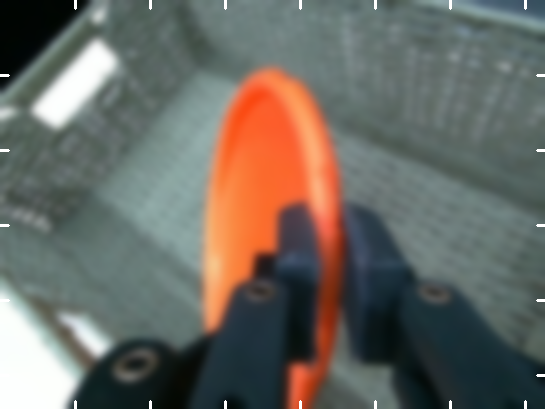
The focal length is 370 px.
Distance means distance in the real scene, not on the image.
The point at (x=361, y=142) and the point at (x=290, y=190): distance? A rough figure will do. Approximately 5 inches.
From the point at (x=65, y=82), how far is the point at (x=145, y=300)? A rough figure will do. Approximately 12 inches.
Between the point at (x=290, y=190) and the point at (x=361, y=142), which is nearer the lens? It looks like the point at (x=290, y=190) is nearer.
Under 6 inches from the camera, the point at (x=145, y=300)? no
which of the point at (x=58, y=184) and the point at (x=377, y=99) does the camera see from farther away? That would be the point at (x=58, y=184).
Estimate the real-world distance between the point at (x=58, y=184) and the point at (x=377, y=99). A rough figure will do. approx 11 inches
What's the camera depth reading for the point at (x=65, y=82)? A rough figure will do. Estimated at 18 inches.
